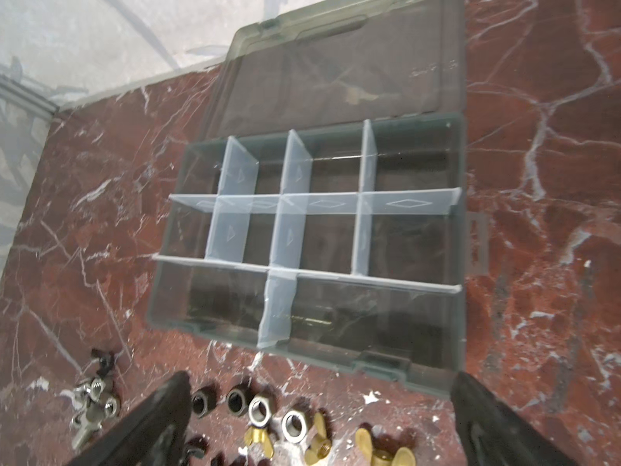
camera to point x=91, y=336 longer than camera to point x=314, y=207? Reply YES or NO. YES
For the log: distance between point x=400, y=435 and point x=472, y=42? Tell me briefly. 35.3 centimetres or so.
How far into the scene is point x=400, y=435, counting from the camera? Answer in a sentence. Its depth is about 21.2 centimetres.
